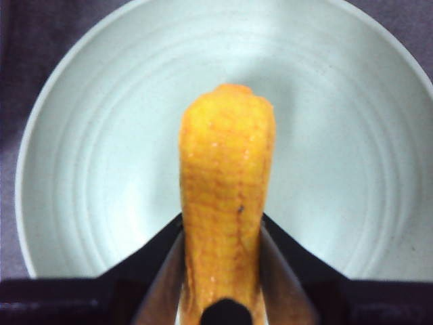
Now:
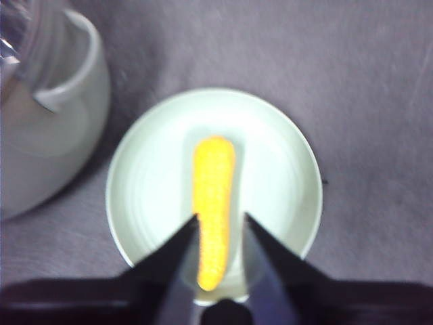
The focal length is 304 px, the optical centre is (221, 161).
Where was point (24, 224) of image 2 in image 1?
out of view
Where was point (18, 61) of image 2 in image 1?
out of view
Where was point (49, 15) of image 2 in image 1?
out of view
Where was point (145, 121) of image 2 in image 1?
[83, 45]
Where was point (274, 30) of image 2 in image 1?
out of view
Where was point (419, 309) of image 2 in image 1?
on the gripper
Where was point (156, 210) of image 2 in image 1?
[122, 227]
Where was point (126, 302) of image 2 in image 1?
on the gripper
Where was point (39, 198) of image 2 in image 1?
out of view
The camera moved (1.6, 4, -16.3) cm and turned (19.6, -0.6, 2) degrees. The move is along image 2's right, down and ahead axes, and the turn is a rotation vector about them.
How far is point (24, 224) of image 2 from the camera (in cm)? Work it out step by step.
Same point in image 1: out of view, so can't triangulate
Depth by eye ≈ 31.5 cm
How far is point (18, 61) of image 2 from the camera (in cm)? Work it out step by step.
Same point in image 1: out of view, so can't triangulate
Depth by eye ≈ 19.9 cm
